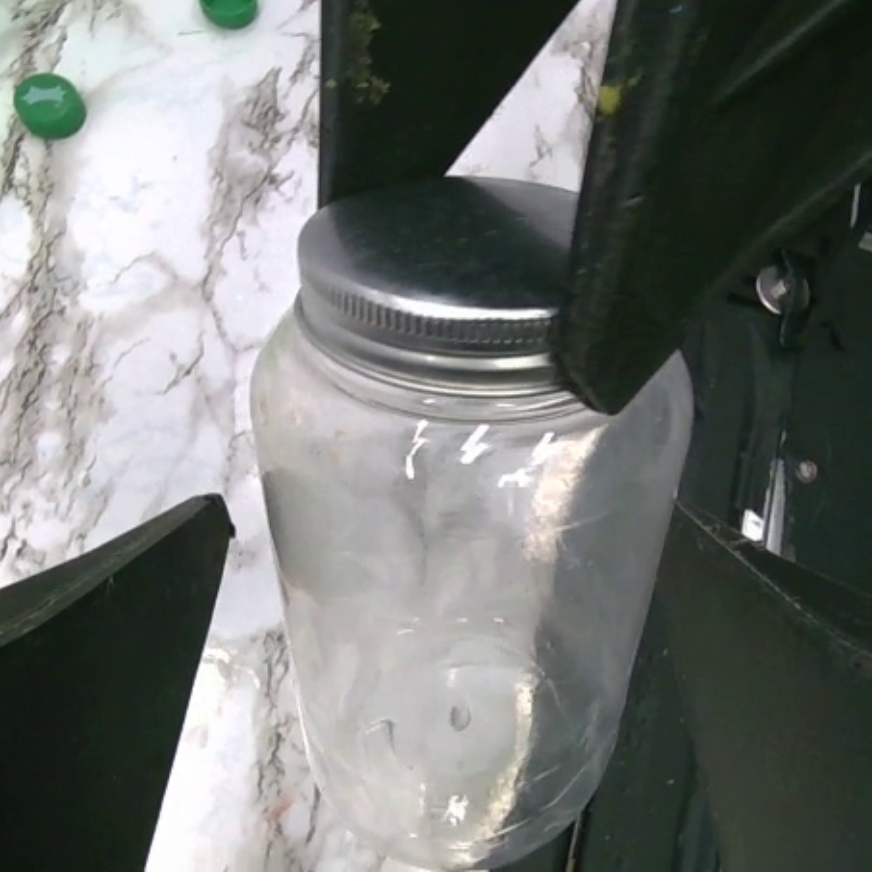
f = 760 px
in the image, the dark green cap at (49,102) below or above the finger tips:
above
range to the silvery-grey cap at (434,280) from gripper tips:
2.6 inches
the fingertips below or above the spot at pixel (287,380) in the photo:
below
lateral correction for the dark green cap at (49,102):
left
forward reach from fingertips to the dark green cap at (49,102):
10.4 inches
